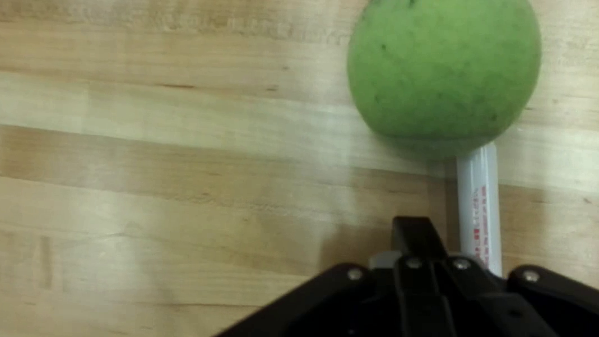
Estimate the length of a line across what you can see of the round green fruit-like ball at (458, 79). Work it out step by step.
Real size ≈ 5.9 cm
Opposite edges: (348, 79), (537, 79)
Apparent size = 537 − 348 = 189 px
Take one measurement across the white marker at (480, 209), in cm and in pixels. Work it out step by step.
Real size ≈ 1.5 cm
Opposite edges: (458, 211), (498, 209)
Apparent size = √((498 − 458)² + (211 − 209)²) = 40 px
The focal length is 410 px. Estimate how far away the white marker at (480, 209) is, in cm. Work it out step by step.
Depth = focal length × real size ÷ apparent size = 410 × 1.5 ÷ 40 = 15.4 cm
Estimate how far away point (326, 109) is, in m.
0.183
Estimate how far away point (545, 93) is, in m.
0.171
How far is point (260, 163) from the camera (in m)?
0.188
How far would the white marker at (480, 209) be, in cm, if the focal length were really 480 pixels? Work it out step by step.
Depth = focal length × real size ÷ apparent size = 480 × 1.5 ÷ 40 = 18.0 cm
